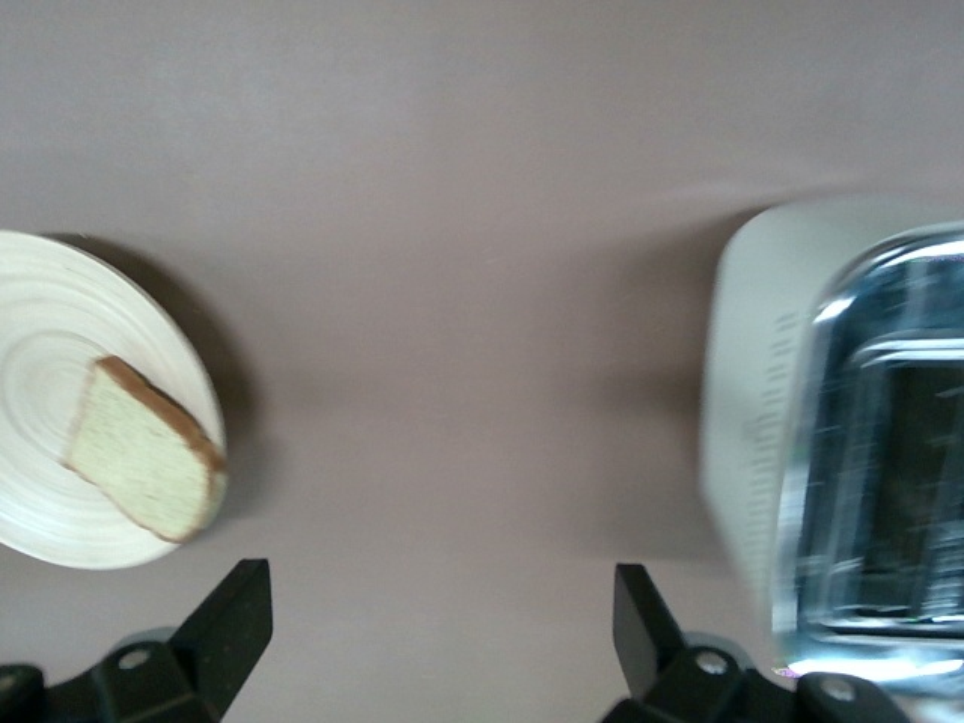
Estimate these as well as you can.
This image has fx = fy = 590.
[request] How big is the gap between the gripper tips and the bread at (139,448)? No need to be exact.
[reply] The fingertips are 41 centimeters from the bread at (139,448).
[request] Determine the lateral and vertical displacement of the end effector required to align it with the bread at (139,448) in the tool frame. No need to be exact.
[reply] To center the bread at (139,448) on the tool axis, the gripper moves 27 centimeters to the left and 4 centimeters down.
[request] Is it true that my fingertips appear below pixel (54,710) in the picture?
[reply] No.
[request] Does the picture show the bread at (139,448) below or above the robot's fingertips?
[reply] In the picture, the bread at (139,448) is above the robot's fingertips.
